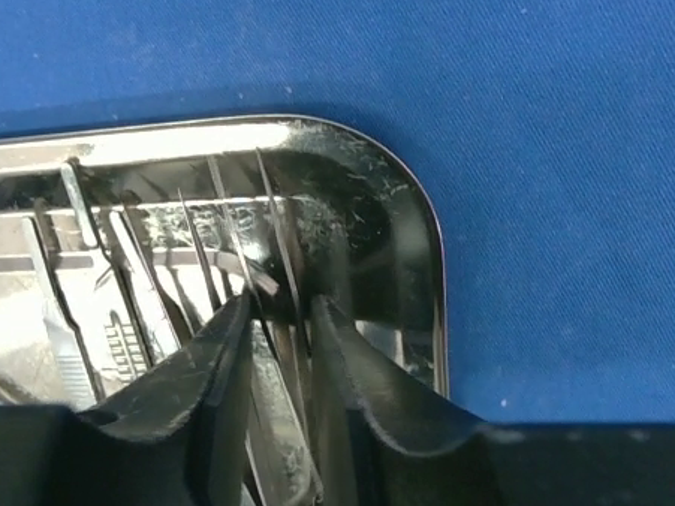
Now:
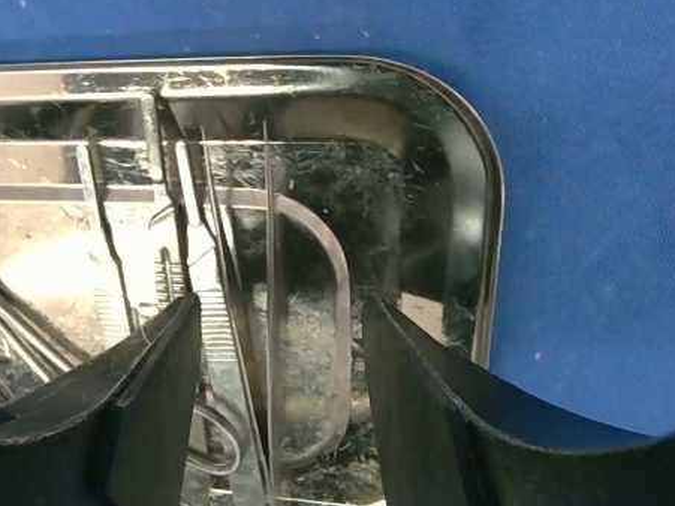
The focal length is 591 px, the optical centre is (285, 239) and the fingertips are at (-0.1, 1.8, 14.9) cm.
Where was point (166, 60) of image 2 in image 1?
[95, 131]
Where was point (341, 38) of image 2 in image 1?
[265, 95]
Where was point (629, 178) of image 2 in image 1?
[577, 218]
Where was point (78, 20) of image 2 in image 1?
[8, 96]
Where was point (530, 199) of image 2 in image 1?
[475, 246]
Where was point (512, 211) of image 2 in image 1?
[457, 258]
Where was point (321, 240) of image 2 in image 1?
[270, 293]
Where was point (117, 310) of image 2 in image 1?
[80, 375]
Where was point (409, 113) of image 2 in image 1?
[341, 164]
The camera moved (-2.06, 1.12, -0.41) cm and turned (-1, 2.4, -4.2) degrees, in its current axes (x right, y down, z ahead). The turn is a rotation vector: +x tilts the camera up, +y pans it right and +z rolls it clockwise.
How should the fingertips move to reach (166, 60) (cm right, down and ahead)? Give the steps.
Same point in image 1: (95, 131)
Lens distortion: small
Without the rotation = (95, 131) rotated by (1, -2.4, 4.2) degrees = (76, 104)
Shift in x = 76 - 166 = -90 px
Pixels from centre = 76 - 285 = -209 px
Depth = (focal length * move right - pixels from centre * move ahead) / shift = (591 * (-2.06) - (-209) * (-0.41)) / (-90) = (-1217.46 - 85.69) / (-90) = -1303.15 / (-90) = 14.5 cm
Right of the camera = (x - centre x) * depth / focal length = (166 - 285) * 14.5 / 591 = -2.9 cm
Down from the camera = (y - centre y) * depth / focal length = (60 - 239) * 14.5 / 591 = -4.4 cm
Offset = (right, down, depth) - fingertips = (-2.9, -4.4, 14.5) - (-0.1, 1.8, 14.9) = (-2.8, -6.2, -0.4) cm
Between the fingers? no
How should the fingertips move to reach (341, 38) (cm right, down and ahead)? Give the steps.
Same point in image 1: (265, 95)
Lens distortion: small
Without the rotation = (265, 95) rotated by (1, -2.4, 4.2) degrees = (251, 82)
Shift in x = 251 - 341 = -90 px
Pixels from centre = 251 - 285 = -34 px
Depth = (focal length * move right - pixels from centre * move ahead) / shift = (591 * (-2.06) - (-34) * (-0.41)) / (-90) = (-1217.46 - 13.94) / (-90) = -1231.4 / (-90) = 13.7 cm
Right of the camera = (x - centre x) * depth / focal length = (341 - 285) * 13.7 / 591 = 1.3 cm
Down from the camera = (y - centre y) * depth / focal length = (38 - 239) * 13.7 / 591 = -4.7 cm
Offset = (right, down, depth) - fingertips = (1.3, -4.7, 13.7) - (-0.1, 1.8, 14.9) = (1.4, -6.5, -1.2) cm
Between the fingers? no
